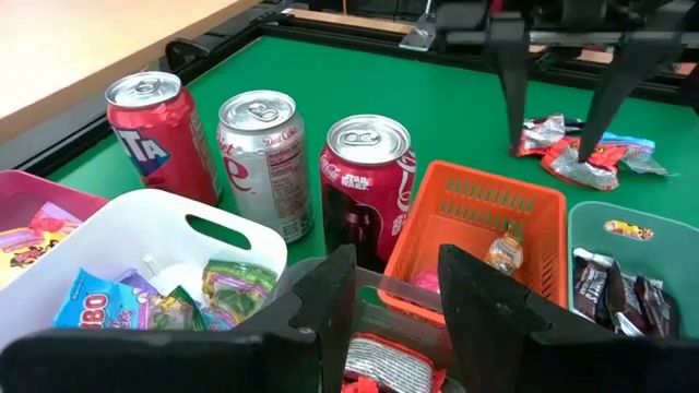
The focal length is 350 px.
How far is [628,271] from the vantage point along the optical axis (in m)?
0.296

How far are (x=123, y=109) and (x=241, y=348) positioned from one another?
0.938 ft

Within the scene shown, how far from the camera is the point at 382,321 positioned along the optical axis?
0.235 m

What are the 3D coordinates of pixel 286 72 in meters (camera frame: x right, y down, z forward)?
(-0.106, -0.205, 0.568)

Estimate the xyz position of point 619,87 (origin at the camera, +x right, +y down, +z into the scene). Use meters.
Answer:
(0.169, -0.071, 0.221)

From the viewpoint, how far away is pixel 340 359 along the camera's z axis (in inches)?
3.12

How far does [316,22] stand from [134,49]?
328mm

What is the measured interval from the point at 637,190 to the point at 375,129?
0.333 m

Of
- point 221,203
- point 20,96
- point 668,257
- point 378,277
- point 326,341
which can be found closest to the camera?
point 326,341

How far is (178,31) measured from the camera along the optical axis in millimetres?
630

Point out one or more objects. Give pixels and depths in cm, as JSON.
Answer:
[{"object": "white bin", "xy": [236, 250], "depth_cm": 25.4}, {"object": "wrapper", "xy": [97, 304], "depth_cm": 20.7}, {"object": "dark red can", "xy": [367, 182], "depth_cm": 21.8}]

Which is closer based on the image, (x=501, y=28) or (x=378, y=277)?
(x=378, y=277)

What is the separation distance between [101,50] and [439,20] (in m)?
0.577

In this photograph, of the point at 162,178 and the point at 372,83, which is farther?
the point at 372,83

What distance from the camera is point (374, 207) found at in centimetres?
23.0

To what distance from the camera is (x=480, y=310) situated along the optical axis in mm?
74

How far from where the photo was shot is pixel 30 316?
20.8cm

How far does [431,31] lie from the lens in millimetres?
636
